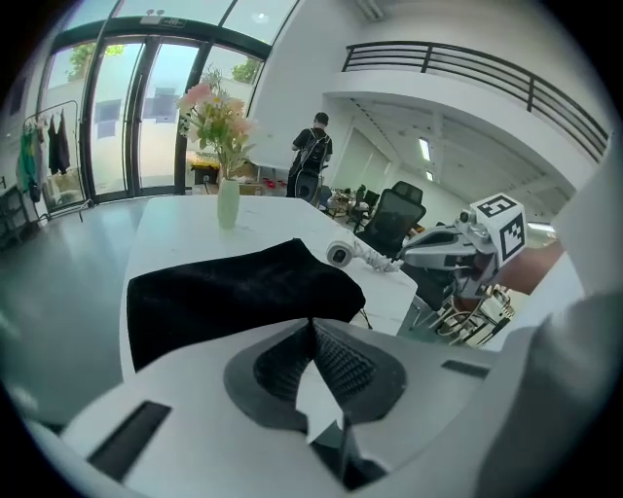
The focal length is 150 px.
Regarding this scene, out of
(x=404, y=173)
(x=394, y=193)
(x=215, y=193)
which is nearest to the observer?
(x=394, y=193)

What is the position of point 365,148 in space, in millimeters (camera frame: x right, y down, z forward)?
(1715, -3104, 3921)

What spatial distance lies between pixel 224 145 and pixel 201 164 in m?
2.29

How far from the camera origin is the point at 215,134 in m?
0.20

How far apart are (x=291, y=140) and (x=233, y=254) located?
2.95 metres

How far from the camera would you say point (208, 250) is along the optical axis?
28.1cm

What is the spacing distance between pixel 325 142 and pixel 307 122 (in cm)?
125.5

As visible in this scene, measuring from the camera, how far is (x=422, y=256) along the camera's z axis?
177mm

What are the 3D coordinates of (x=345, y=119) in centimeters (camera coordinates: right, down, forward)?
(82.8, -308.1, 280.8)

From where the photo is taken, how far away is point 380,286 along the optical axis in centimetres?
37.3

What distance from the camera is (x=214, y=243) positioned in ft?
1.00

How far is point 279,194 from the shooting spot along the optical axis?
7.261 feet

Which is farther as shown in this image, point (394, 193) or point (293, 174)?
point (293, 174)

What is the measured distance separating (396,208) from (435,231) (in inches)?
59.90

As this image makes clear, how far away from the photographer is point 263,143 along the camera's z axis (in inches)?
84.84

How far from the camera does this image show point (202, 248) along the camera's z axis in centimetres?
27.8

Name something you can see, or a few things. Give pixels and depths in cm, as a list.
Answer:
- bag [235, 293]: 20.2 cm

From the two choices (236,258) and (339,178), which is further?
(339,178)
